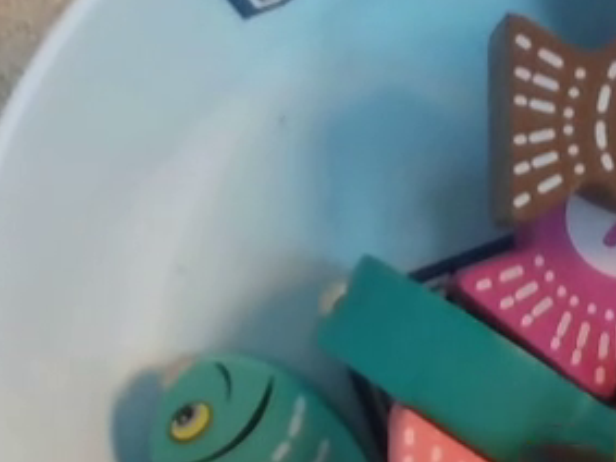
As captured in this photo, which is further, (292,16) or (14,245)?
(292,16)

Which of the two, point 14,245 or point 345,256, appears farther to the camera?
point 345,256

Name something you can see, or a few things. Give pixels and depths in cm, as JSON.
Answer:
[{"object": "bowl", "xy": [131, 232], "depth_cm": 16.1}]

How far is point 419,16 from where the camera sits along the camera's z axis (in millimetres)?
166

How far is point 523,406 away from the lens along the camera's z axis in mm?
145

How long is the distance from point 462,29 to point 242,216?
1.43 inches

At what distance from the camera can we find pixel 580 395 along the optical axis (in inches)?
5.82

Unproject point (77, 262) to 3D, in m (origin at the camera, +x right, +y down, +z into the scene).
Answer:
(-0.026, 0.004, 0.148)

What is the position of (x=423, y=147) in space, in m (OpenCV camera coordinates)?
(0.015, -0.011, 0.171)

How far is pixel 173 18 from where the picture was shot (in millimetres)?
140

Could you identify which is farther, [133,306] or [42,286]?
[133,306]

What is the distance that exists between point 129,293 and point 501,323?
0.045 m

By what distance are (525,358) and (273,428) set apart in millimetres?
31

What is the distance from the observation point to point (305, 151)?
17.0 centimetres

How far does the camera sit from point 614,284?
0.156 m

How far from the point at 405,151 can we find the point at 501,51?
0.084 ft

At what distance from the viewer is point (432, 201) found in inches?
6.73

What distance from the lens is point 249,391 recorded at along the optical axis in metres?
0.155
